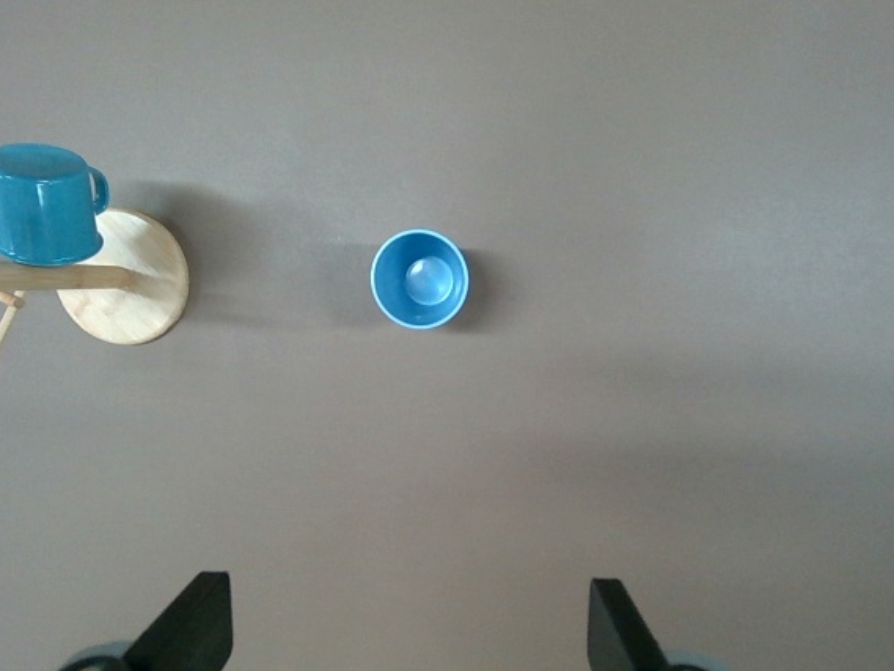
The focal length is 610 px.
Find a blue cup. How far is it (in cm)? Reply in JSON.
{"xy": [47, 195], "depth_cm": 43.6}
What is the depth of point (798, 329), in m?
0.58
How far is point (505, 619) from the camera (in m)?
0.64
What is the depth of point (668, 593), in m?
0.63
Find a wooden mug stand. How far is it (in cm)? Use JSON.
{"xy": [124, 296], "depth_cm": 59.2}
